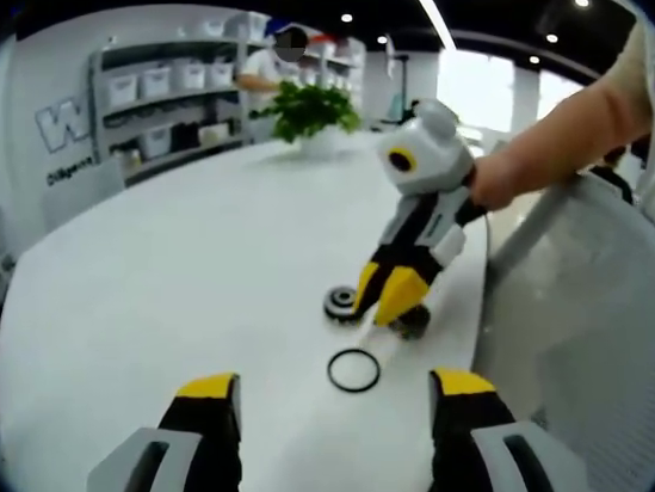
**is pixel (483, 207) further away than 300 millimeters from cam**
no

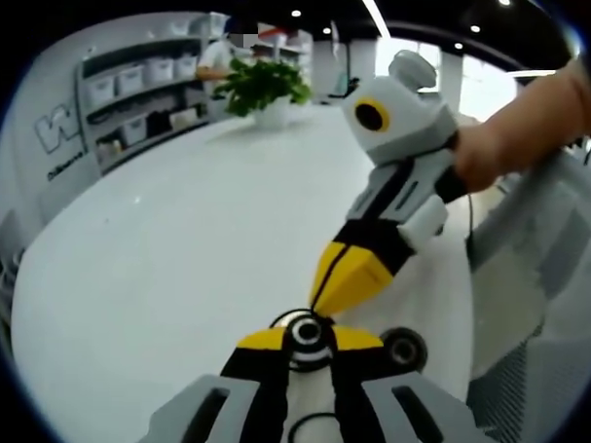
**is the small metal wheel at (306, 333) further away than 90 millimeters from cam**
yes

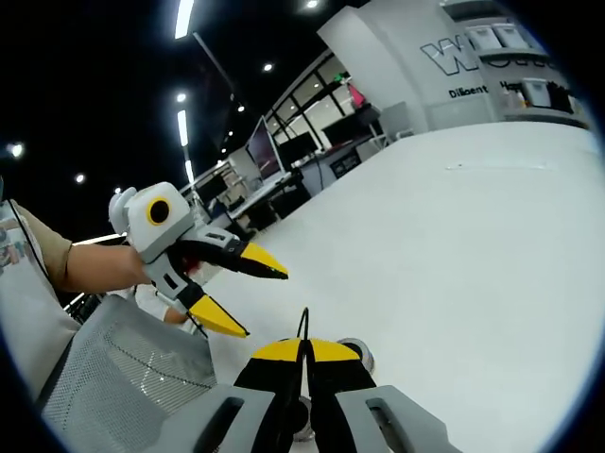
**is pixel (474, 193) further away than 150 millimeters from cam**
yes

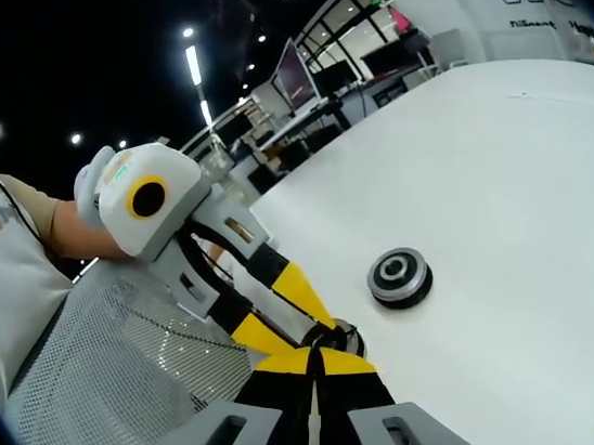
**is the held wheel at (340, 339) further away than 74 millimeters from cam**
yes

